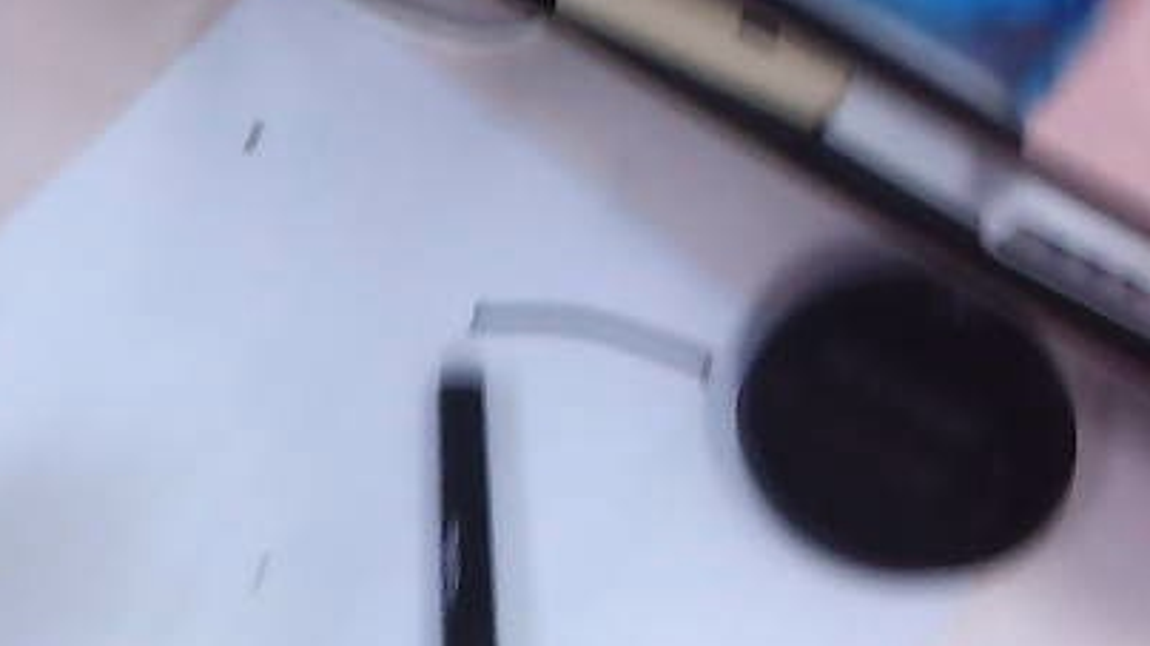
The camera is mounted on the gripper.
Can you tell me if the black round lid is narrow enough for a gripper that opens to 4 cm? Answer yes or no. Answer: no
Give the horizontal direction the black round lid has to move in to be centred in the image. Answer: left
